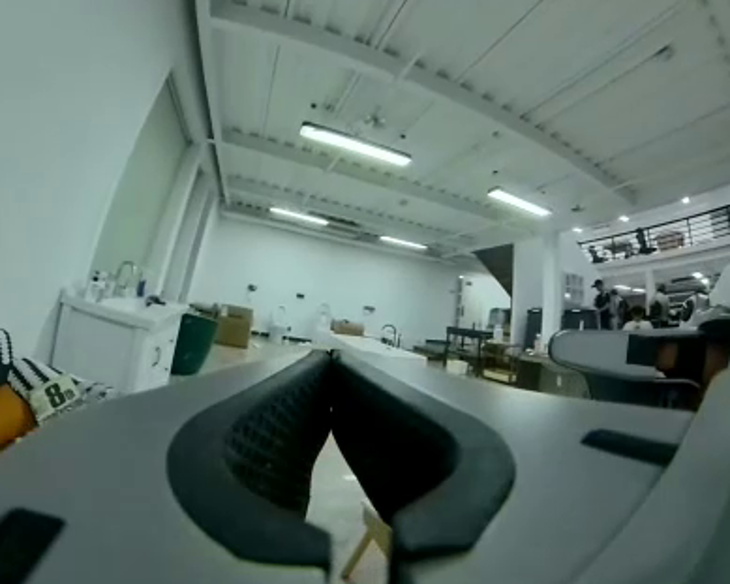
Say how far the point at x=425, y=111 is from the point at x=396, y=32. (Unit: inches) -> 37.2 inches.
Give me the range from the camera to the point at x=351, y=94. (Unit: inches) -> 84.9 inches.
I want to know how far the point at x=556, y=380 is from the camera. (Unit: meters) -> 2.678 meters.
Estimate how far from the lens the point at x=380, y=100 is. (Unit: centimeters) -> 220.3 centimeters.
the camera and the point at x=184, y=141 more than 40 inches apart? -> Yes.
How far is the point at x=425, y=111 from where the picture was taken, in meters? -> 2.315 meters.
